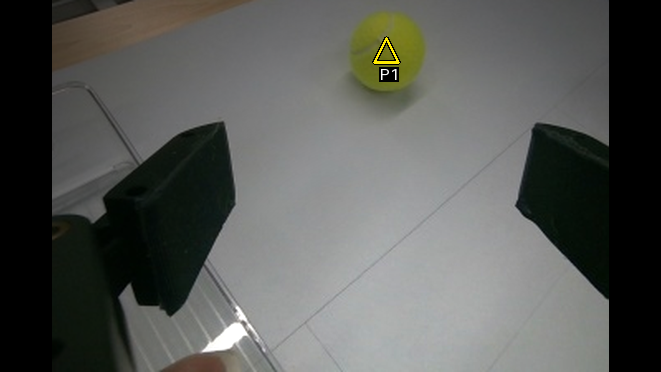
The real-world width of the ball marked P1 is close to 6.2 centimeters.
